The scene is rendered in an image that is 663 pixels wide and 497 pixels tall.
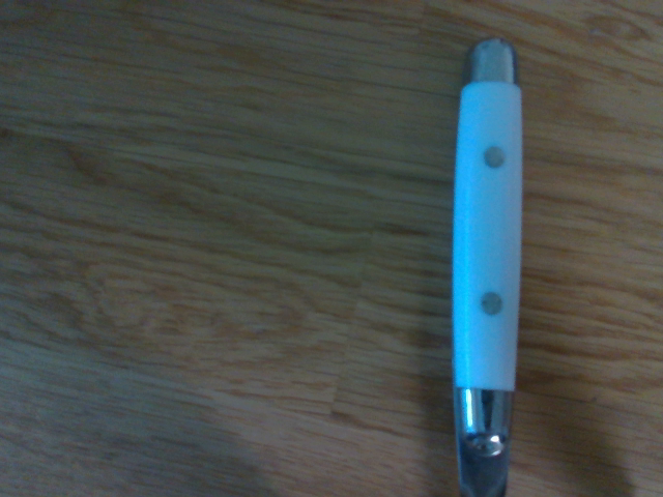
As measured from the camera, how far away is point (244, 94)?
0.168 meters

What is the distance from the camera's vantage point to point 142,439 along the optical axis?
0.152 metres

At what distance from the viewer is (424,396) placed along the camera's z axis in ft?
0.510

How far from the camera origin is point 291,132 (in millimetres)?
167

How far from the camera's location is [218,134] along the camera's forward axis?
16.6cm

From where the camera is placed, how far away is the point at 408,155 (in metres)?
0.166

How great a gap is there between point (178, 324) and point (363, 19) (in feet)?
0.313

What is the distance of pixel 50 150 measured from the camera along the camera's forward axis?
164 mm

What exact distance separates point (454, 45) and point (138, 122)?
87 millimetres

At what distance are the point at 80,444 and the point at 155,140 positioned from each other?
7.8 cm

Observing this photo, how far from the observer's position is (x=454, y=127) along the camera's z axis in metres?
0.168

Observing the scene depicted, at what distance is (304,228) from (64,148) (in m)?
0.065

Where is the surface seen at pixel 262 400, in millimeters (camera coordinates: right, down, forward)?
(-17, 39, 154)

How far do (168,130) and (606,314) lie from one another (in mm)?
122

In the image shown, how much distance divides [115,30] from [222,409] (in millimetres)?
104

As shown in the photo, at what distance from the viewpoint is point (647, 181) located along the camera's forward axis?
167 mm

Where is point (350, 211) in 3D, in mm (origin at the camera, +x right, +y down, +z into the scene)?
(5, -8, 163)

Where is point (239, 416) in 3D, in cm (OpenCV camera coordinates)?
(-2.3, 4.2, 15.3)
